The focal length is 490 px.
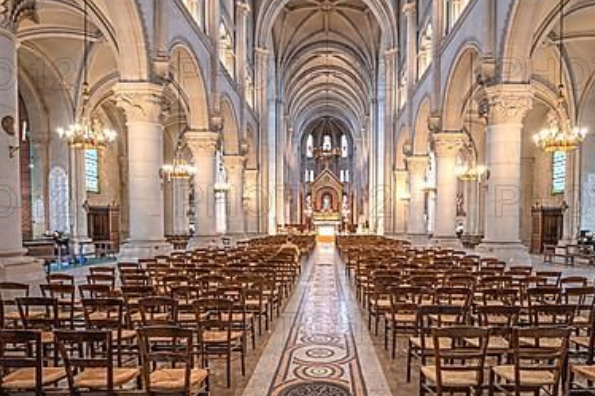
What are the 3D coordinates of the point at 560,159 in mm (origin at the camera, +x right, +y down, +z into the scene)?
(12922, -1849, 23316)

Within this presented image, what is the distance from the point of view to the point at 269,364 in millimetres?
5821

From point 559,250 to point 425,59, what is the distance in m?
10.9

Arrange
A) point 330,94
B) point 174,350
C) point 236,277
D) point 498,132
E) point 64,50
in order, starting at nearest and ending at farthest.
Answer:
point 174,350
point 236,277
point 498,132
point 64,50
point 330,94

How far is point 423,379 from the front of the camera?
434 centimetres

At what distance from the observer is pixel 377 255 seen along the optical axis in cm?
1214

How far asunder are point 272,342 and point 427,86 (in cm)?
1802

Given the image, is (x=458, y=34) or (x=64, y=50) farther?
(x=64, y=50)

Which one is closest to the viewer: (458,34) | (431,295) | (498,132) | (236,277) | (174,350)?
(174,350)

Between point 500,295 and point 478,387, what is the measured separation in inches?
112

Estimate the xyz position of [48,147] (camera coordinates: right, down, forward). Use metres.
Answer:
(-10.66, -2.10, 22.20)

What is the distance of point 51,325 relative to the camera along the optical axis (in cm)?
509

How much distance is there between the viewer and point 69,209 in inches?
884

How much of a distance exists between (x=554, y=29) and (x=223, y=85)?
13293 mm

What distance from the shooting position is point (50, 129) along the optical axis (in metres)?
22.3

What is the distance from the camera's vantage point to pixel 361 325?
803 centimetres

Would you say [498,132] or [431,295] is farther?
[498,132]

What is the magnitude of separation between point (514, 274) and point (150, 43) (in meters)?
10.4

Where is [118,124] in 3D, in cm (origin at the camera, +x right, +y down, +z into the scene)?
(-1046, -419, 3020)

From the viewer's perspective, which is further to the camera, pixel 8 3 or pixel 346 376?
pixel 8 3

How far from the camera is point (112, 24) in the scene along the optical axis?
43.2 feet

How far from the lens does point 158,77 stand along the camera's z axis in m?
13.3

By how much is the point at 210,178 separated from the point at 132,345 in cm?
1444
